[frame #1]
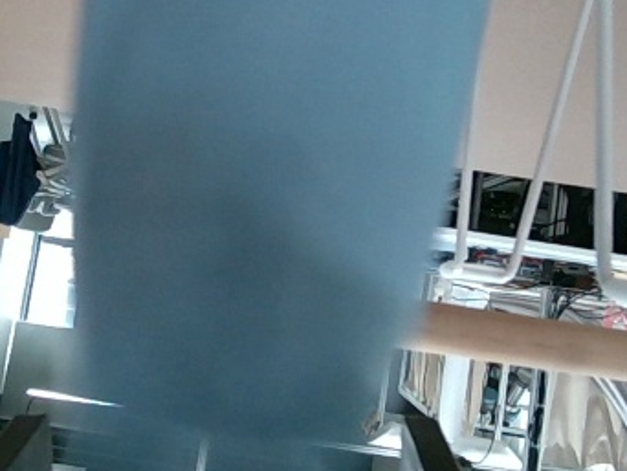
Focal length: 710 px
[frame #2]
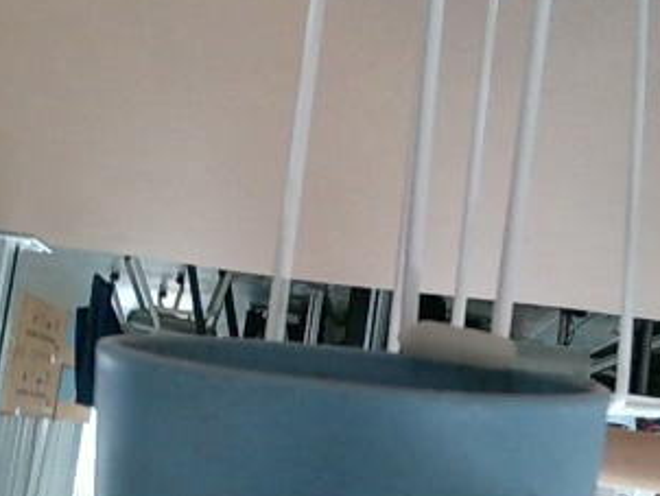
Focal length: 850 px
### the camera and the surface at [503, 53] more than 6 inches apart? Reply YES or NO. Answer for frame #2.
YES.

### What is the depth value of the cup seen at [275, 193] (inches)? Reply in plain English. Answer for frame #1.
Somewhere near 5.1 inches.

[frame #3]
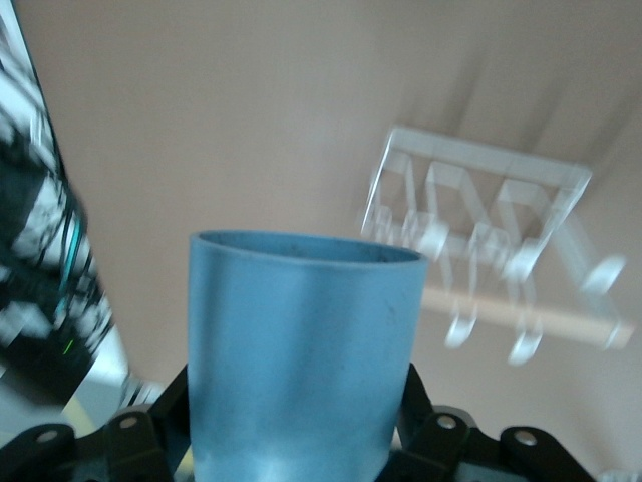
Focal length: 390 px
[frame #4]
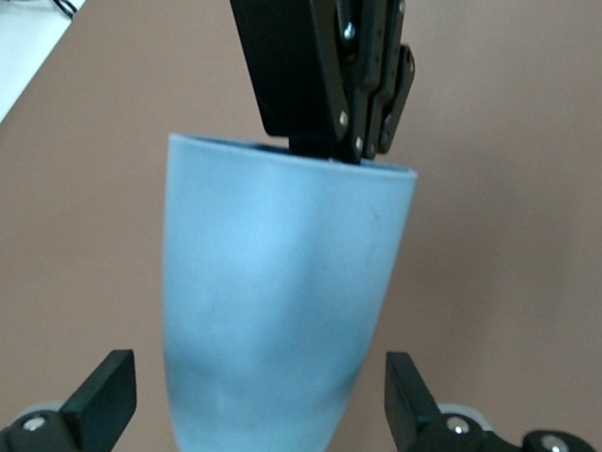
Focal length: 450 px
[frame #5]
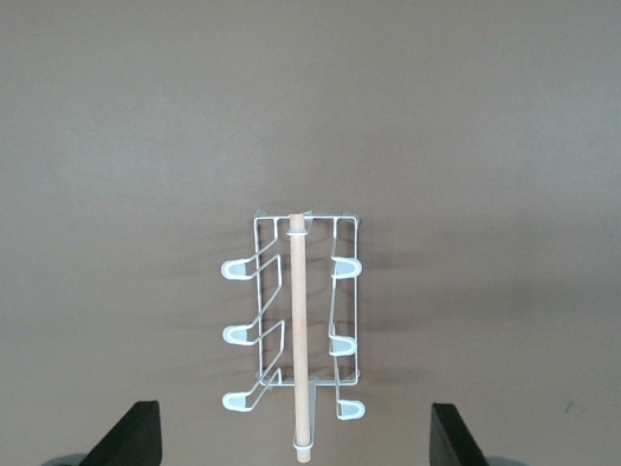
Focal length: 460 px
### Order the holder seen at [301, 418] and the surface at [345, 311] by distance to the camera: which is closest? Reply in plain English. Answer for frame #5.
It's the holder seen at [301, 418].

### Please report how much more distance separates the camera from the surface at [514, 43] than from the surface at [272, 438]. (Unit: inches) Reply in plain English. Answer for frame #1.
11.5 inches, approximately.

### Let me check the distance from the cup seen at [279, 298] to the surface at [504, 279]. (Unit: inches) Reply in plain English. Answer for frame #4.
I'd say 16.0 inches.

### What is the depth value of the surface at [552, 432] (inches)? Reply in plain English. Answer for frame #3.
The depth is 31.7 inches.

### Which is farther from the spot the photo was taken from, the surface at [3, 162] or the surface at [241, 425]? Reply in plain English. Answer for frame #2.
The farther one is the surface at [3, 162].

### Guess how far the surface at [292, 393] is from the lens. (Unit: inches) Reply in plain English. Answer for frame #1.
Approximately 5.7 inches.

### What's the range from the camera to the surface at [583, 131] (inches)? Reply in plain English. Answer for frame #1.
I'd say 24.7 inches.

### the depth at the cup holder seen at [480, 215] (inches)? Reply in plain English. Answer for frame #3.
Looks like 19.1 inches.

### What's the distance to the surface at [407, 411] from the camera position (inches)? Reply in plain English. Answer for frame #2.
Its depth is about 3.7 inches.

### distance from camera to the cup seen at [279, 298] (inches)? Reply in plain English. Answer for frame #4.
It's about 5.3 inches away.

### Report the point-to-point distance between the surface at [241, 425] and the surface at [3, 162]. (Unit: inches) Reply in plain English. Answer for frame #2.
It's about 23.7 inches.

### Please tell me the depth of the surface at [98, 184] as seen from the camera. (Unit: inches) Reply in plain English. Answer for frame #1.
The surface at [98, 184] sits about 5.1 inches away.

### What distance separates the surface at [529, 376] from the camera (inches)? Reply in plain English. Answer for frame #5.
Its depth is about 23.9 inches.

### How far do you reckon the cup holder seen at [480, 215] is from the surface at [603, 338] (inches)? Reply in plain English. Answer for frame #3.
About 12.9 inches.

